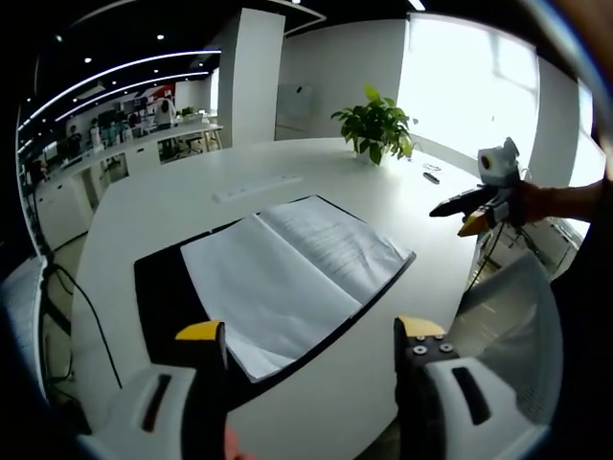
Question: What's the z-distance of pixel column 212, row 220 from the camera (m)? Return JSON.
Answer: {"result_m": 0.43}

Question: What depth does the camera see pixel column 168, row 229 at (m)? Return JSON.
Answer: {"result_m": 0.39}

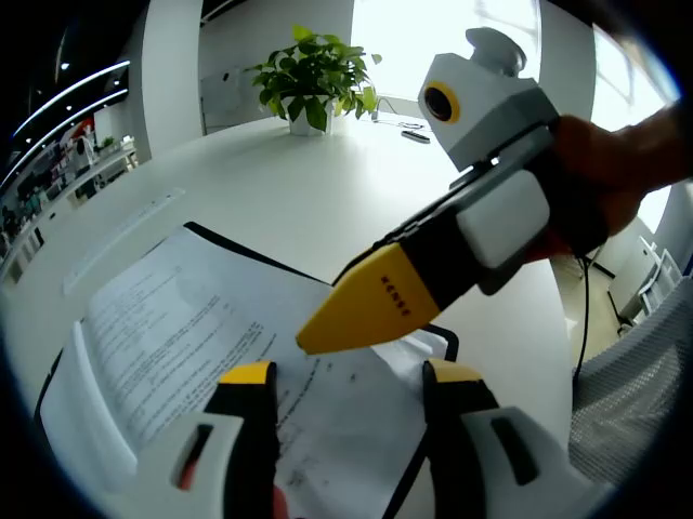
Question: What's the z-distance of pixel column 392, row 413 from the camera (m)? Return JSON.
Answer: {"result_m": 0.10}

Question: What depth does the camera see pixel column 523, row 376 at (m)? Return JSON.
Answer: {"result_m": 0.12}

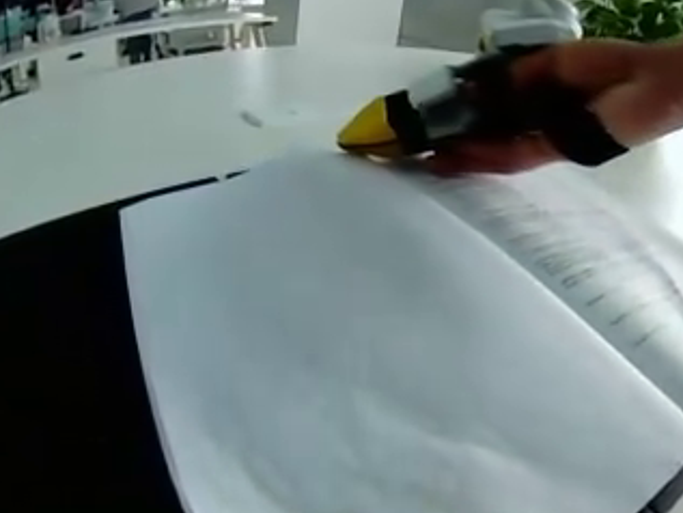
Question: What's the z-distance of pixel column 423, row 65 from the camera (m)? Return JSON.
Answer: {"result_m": 0.84}

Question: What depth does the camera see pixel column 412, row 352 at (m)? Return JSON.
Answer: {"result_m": 0.18}

